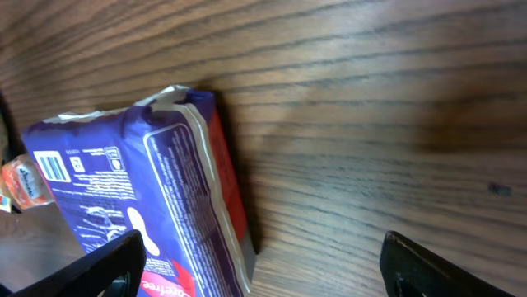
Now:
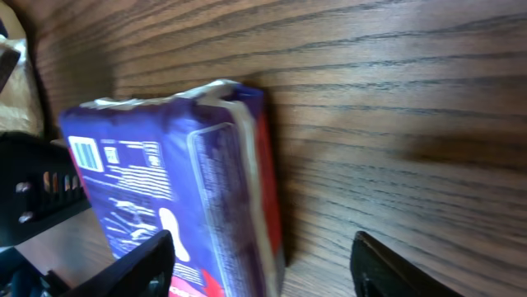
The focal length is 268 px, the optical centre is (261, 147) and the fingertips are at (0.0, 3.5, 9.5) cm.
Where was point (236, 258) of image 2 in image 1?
[201, 245]
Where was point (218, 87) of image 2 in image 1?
[170, 93]
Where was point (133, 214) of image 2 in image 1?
[104, 217]
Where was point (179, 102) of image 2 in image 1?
[134, 110]
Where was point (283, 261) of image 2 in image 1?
[252, 248]
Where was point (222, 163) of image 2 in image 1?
[178, 160]
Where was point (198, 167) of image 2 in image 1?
[157, 166]
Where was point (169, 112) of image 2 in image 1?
[125, 119]
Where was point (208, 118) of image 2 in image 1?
[162, 121]
